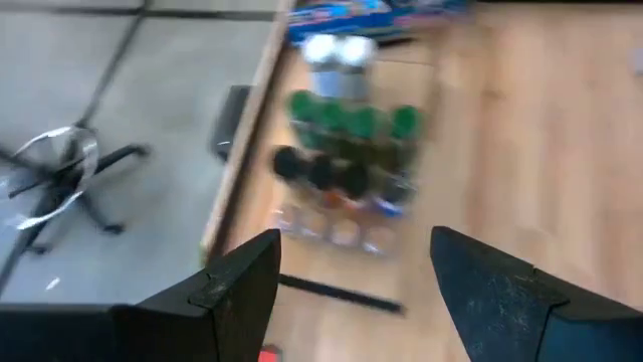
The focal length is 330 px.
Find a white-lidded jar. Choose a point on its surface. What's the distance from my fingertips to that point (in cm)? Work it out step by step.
Where the fingertips would meet: pixel (353, 240), depth ≈ 11.0 cm
White-lidded jar: pixel (358, 49), depth ≈ 45.9 cm
Forward = object depth - fingertip depth = 45.9 - 11.0 = 34.9 cm
Right of the fingertips ≈ 3.9 cm
Down from the fingertips ≈ -20.8 cm
Distance = √(forward² + right² + down²) = √(34.9² + 3.9² + (-20.8)²) = 40.8 cm
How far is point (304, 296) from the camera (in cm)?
49.6
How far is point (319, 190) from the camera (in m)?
0.41
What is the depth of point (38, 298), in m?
1.44
